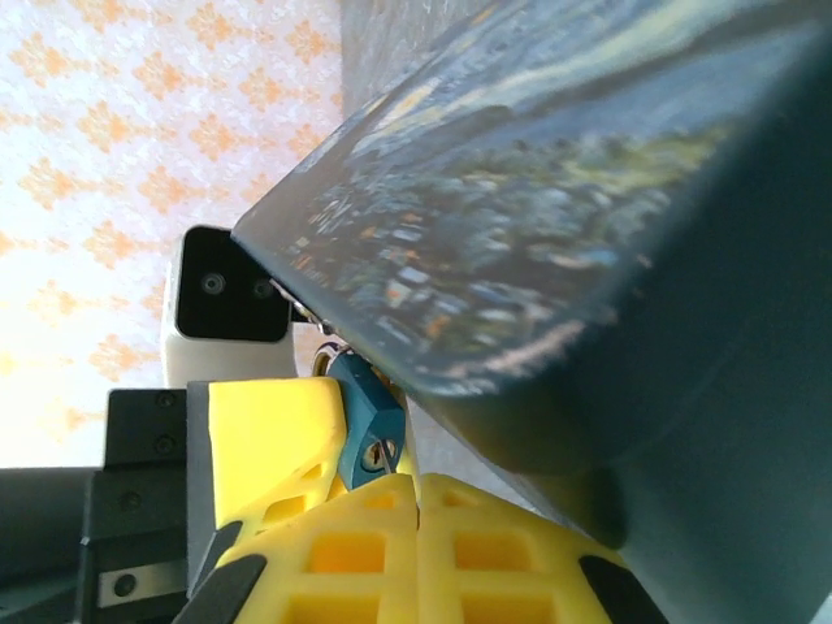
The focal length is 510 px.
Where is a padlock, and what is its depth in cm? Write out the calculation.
Pixel: (367, 430)
Edges: (348, 421), (404, 414)
Span in pixels = √((404 - 348)² + (421 - 414)²) = 56 px
Real span ≈ 1.3 cm
Depth = focal length · real span / span in pixels = 510 · 1.3 / 56 = 11.8 cm
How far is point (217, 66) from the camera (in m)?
0.658
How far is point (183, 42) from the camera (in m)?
0.642
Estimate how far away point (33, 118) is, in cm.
58.9
